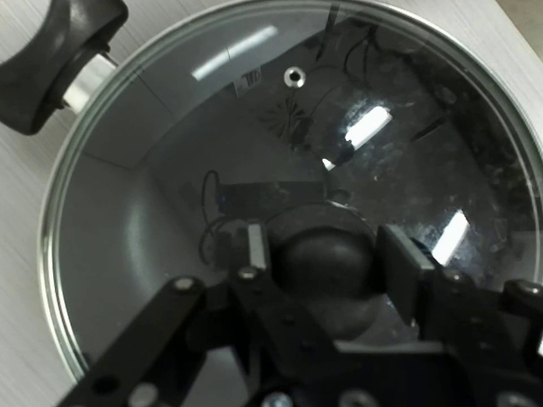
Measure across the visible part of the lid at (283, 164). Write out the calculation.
True size ≈ 24.1 cm
Endpoints: (46, 210), (523, 119)
Apparent size = √((523 - 46)² + (210 - 119)²) = 486 px
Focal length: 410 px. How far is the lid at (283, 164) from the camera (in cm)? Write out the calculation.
Depth = focal length · true size / apparent size = 410 · 24.1 / 486 = 20.3 cm
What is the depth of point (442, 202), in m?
0.209
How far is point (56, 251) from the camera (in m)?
0.215
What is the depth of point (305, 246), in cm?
16.0
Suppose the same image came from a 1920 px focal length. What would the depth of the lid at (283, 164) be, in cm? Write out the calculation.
Depth = focal length · true size / apparent size = 1920 · 24.1 / 486 = 95.2 cm
